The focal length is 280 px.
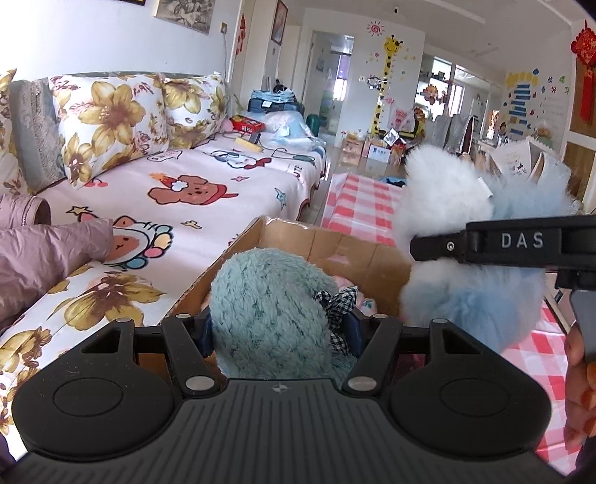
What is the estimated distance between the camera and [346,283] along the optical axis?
0.307m

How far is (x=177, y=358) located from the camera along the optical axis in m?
0.069

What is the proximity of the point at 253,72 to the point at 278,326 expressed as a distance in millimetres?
3055

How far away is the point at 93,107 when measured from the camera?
636 millimetres

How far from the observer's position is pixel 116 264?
1.523 feet

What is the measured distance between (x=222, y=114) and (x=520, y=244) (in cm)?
151.6

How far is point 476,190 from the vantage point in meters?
0.124

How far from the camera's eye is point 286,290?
0.362ft

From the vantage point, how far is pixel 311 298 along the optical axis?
0.113 m

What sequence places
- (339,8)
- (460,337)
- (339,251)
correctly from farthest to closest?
1. (339,8)
2. (339,251)
3. (460,337)

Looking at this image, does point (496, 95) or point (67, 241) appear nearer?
point (67, 241)

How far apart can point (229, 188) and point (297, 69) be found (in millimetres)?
3622

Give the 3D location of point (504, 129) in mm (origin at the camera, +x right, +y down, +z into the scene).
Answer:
(2566, -1226, 2260)

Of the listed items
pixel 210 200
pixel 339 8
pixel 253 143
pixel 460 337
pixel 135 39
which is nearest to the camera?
pixel 460 337

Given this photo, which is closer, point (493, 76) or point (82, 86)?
point (82, 86)

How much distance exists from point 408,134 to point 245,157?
10.615 ft

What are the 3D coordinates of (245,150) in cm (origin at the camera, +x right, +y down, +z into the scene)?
(-18.9, -42.6, 133.3)

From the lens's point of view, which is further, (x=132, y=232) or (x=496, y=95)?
(x=496, y=95)

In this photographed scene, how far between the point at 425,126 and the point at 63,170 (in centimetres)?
418.5

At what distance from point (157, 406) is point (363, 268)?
0.290 meters

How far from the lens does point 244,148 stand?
1.346 m

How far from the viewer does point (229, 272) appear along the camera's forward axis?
117 millimetres

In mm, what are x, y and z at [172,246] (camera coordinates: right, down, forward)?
(-234, 24, 553)
